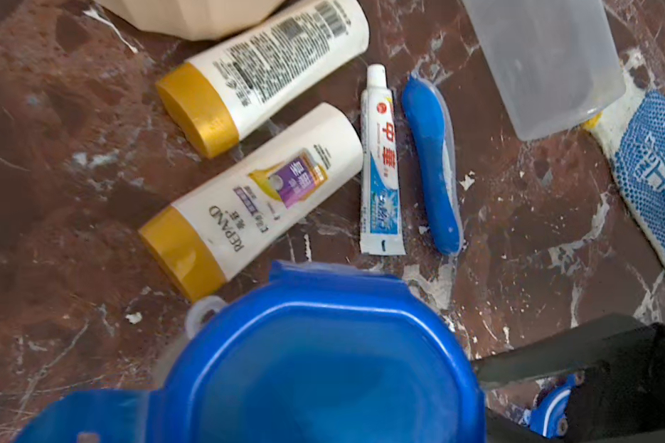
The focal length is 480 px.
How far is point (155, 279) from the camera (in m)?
0.23
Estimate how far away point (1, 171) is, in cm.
20.8
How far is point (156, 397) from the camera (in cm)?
10.6
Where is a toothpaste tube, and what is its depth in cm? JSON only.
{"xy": [379, 239], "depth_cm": 28.2}
